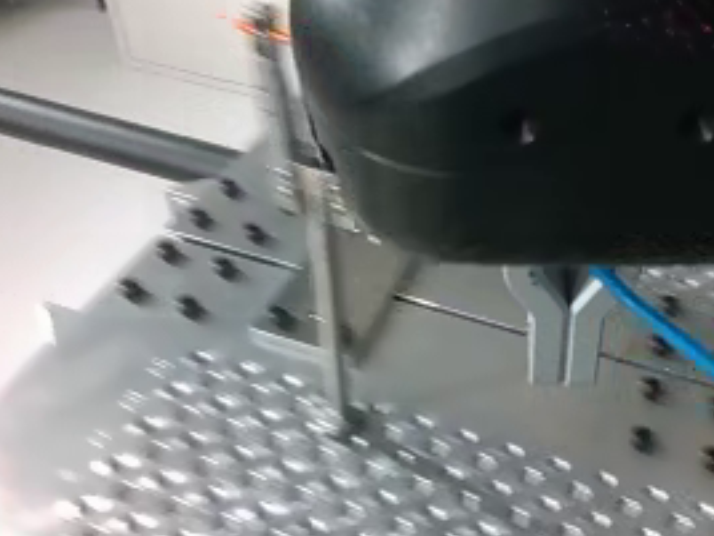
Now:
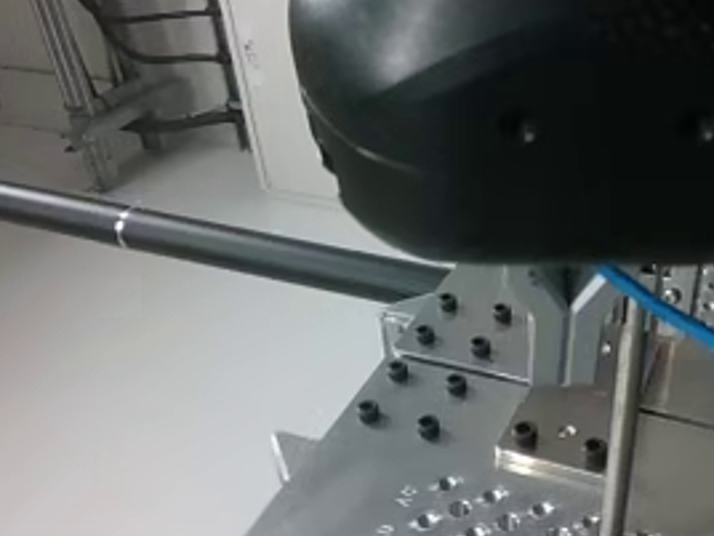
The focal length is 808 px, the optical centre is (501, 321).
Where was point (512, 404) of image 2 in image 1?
[273, 287]
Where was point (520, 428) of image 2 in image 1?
[276, 310]
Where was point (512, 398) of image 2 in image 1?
[275, 282]
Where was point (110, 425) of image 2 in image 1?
out of view
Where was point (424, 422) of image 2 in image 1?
[185, 301]
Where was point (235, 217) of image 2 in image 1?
[88, 84]
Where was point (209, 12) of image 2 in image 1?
out of view
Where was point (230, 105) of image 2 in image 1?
out of view
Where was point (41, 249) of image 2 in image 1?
out of view
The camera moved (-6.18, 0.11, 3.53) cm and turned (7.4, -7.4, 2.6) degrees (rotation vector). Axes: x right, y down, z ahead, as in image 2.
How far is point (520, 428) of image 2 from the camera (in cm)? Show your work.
In image 1: (276, 310)
Lens distortion: small
With the camera's turn undone = (276, 310) rotated by (-7.4, 7.4, -2.6) degrees = (386, 421)
Disparity in x = 386 - 520 = -134 px
Pixels from centre = 386 - 501 = -115 px
Depth = (focal length × move right - pixels from centre × move ahead) / disparity = (808 × (-6.18) - (-115) × 3.53) / (-134) = (-4993.44 - (-405.95)) / (-134) = -4587.49 / (-134) = 34.2 cm
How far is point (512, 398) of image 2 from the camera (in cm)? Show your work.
In image 1: (275, 282)
Lens distortion: small
With the camera's turn undone = (275, 282) rotated by (-7.4, 7.4, -2.6) degrees = (385, 394)
Disparity in x = 385 - 512 = -127 px
Pixels from centre = 385 - 501 = -116 px
Depth = (focal length × move right - pixels from centre × move ahead) / disparity = (808 × (-6.18) - (-116) × 3.53) / (-127) = (-4993.44 - (-409.48)) / (-127) = -4583.96 / (-127) = 36.1 cm
